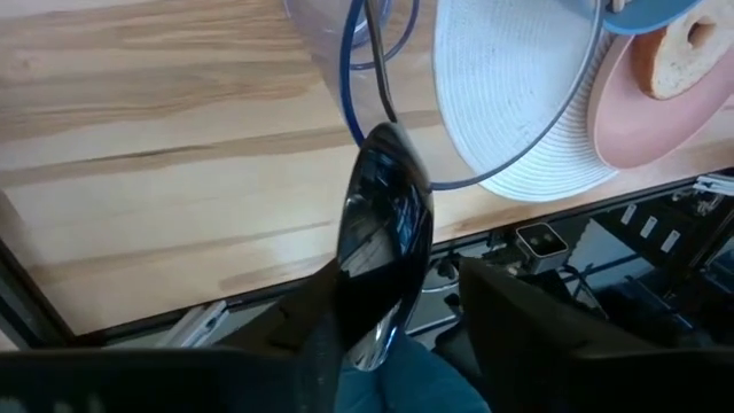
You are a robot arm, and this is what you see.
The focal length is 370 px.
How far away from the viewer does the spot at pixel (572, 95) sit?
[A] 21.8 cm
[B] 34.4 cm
B

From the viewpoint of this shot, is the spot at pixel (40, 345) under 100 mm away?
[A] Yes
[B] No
B

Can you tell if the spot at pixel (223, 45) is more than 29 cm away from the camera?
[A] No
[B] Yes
A

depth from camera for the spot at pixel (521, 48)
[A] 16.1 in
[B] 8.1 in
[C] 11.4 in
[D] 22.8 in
C

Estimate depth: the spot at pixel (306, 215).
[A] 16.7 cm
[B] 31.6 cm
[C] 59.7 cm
B

